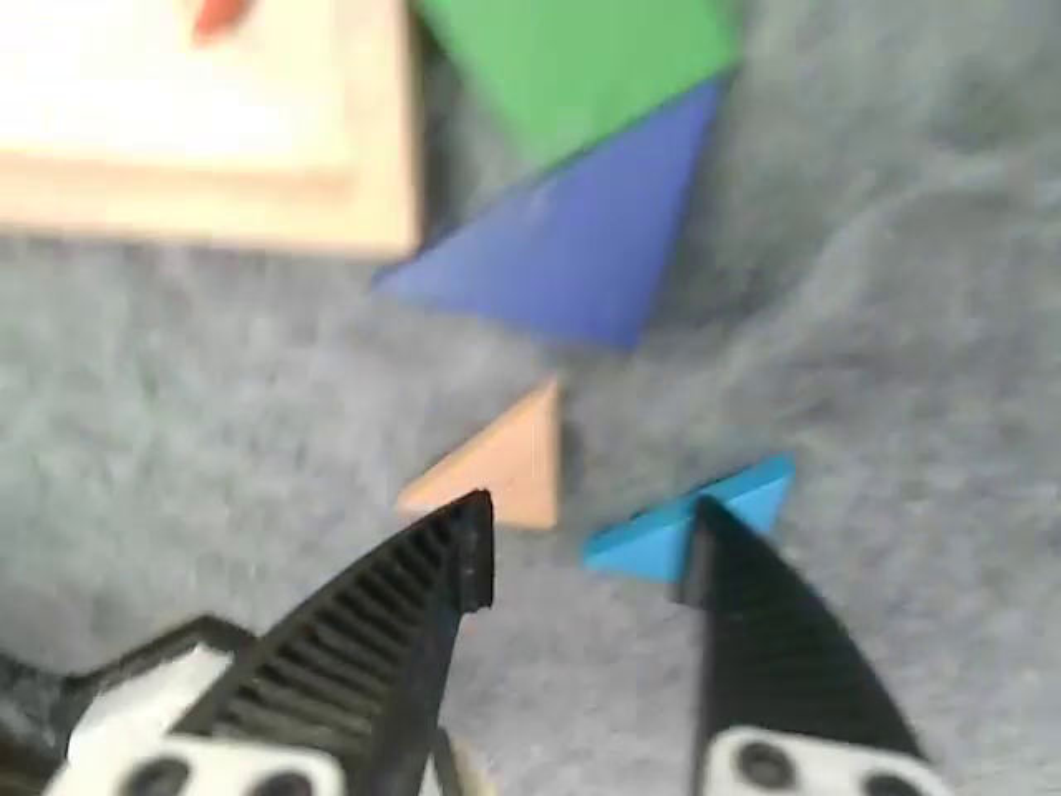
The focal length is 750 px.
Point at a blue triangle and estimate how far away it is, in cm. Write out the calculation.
Location: (561, 264)
Endpoints: (543, 178), (636, 344)
Apparent size = sqrt((636 - 543)^2 + (344 - 178)^2) = 190 px
Real size: about 3.5 cm
Depth = focal length * real size / apparent size = 750 * 3.5 / 190 = 13.8 cm
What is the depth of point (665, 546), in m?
0.163
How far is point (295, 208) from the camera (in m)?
0.133
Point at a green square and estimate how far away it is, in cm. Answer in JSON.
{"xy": [569, 70], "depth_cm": 11.4}
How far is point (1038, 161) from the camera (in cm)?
11.9
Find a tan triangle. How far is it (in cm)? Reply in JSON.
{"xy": [509, 460], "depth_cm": 15.8}
